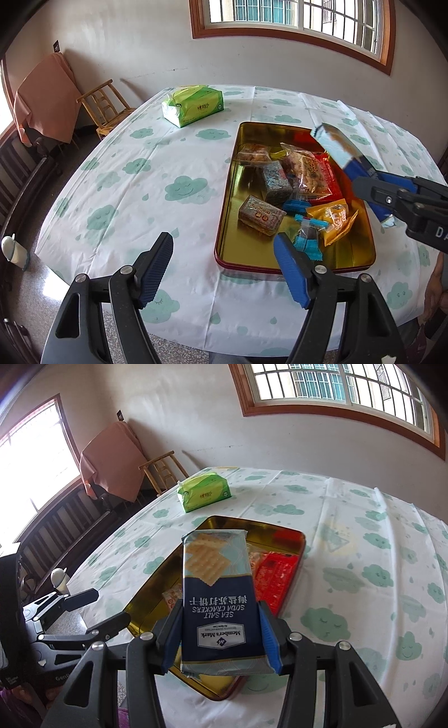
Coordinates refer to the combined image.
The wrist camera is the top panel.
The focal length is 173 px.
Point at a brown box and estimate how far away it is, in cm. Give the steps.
Position in the image: (262, 214)
Endpoints: (240, 206), (279, 226)
Size in pixels = √((279 − 240)² + (226 − 206)²) = 44 px
Physical size ≈ 5.1 cm
Depth = focal length × physical size / size in pixels = 173 × 5.1 / 44 = 20.1 cm
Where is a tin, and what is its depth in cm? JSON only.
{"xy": [224, 213], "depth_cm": 17.7}
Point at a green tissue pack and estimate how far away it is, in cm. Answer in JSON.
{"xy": [193, 105], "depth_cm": 36.0}
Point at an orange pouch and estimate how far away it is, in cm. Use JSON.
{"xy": [335, 219], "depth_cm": 17.4}
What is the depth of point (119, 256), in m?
0.188
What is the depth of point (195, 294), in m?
0.161
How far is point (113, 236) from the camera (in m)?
0.208
